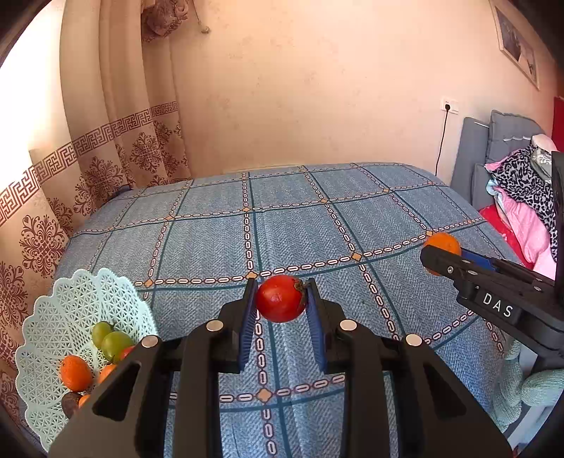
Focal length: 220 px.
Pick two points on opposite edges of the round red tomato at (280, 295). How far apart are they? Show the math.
True span ≈ 2.6 cm
Endpoints: (280, 274), (280, 322)
Span in pixels = 322 - 274 = 48 px
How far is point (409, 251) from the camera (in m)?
0.244
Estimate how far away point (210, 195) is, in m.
0.379
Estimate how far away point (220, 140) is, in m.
0.953
